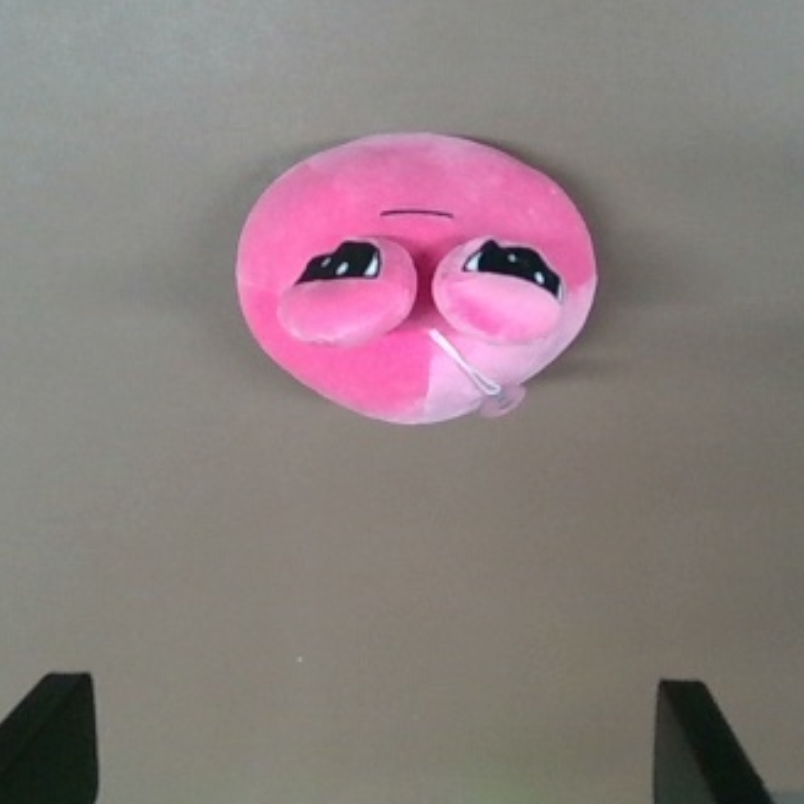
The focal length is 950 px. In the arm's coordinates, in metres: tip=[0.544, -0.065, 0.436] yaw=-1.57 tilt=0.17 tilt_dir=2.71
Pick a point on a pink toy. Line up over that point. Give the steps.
Pink toy: pixel (415, 270)
Going straight down, the gripper lands at: (457, 358)
Error right in the picture ≈ -0.018 m
Error up in the picture ≈ 0.044 m
Picture right, in the arm's axes = (cos(yaw), sin(yaw)) = (cos(-1.57), sin(-1.57)) = (0.001, -1.000)
Picture up, in the arm's axes = (-sin(yaw), cos(yaw)) = (1.000, 0.001)
Move = error right · picture right + error up · picture up = -0.018 · (0.001, -1.000) + 0.044 · (1.000, 0.001) = (0.044, 0.018) m
Target = tip + move = (0.544, -0.065) + (0.044, 0.018) = (0.588, -0.047) m
Distance to move = √(0.044² + 0.018²) = 0.048 m
Already lined up (within 0.02 m)? 0.048 ≥ 0.02, so no
